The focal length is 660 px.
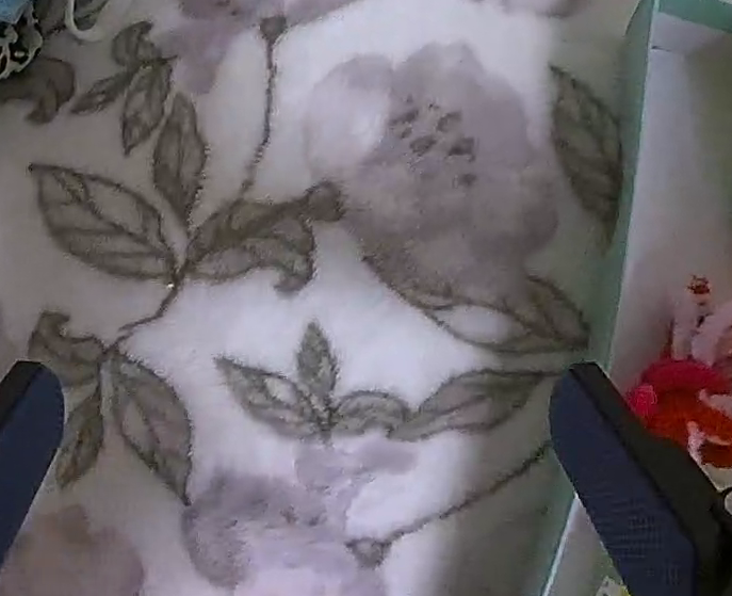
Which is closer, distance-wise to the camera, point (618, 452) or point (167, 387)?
point (618, 452)

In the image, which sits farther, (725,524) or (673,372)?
(673,372)

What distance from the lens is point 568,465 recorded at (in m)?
0.111

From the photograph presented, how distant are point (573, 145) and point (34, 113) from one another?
163 millimetres

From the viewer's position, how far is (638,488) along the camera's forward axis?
0.283 feet

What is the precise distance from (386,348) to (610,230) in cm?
6.8

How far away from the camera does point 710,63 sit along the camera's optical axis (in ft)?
0.558

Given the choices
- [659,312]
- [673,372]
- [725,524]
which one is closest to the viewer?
[725,524]

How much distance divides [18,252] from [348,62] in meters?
0.113

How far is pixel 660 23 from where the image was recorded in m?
0.161

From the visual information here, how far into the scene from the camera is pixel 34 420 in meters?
0.097

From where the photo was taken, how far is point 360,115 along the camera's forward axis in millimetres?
176

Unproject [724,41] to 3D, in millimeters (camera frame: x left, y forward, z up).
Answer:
(-107, 160, 69)

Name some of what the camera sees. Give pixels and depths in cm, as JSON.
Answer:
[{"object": "box", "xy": [678, 196], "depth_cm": 16.7}, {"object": "floral blanket", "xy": [306, 99], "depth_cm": 17.8}]

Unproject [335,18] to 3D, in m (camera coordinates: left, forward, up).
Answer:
(0.008, 0.181, 0.082)

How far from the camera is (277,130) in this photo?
0.176 meters

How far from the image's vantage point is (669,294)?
164 millimetres

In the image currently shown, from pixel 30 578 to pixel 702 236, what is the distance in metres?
0.212
